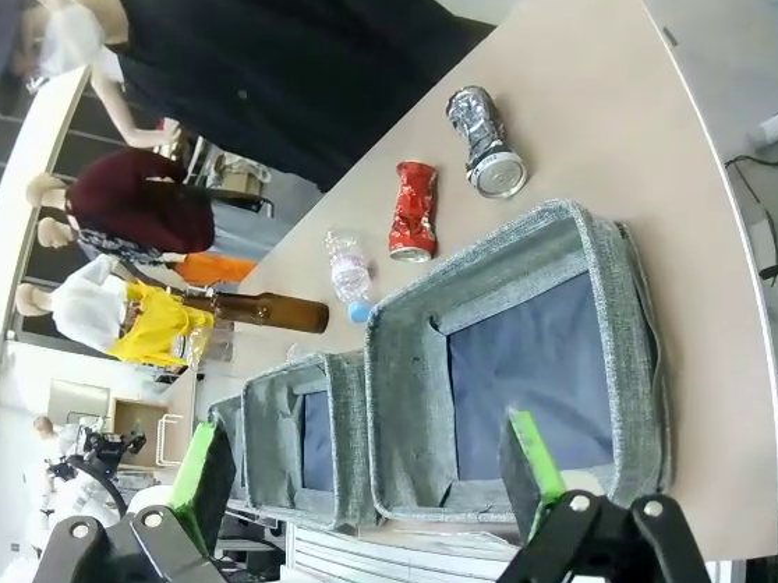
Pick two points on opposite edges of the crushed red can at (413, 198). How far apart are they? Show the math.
Actual span ≈ 12.4 cm
Edges: (413, 161), (413, 261)
Span in the image = 261 - 161 = 100 px
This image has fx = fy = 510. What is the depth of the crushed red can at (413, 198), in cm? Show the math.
Depth = focal length · actual span / span in the image = 510 · 12.4 / 100 = 63.2 cm
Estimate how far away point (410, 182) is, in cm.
60.6
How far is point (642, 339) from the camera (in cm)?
31.1
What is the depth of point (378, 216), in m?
0.75
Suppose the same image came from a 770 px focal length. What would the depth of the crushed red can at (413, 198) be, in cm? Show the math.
Depth = focal length · actual span / span in the image = 770 · 12.4 / 100 = 95.5 cm
